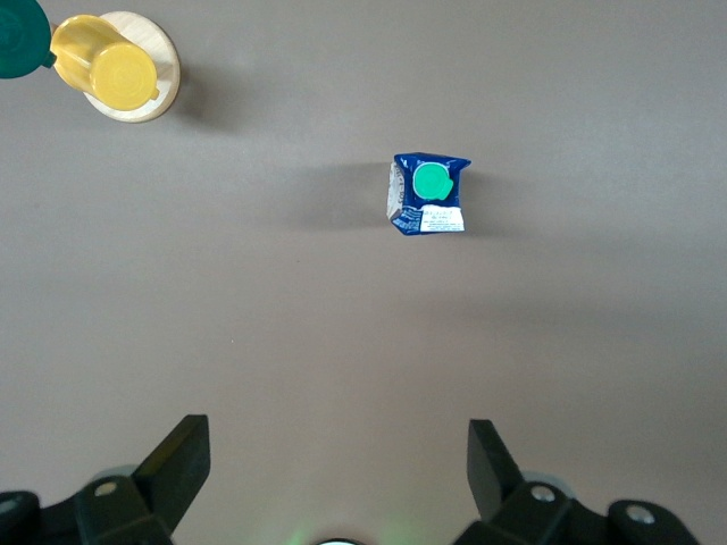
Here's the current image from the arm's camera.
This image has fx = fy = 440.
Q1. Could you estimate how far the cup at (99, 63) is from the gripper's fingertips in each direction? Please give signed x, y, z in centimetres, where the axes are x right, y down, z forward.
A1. (-23.8, -26.1, 24.0)

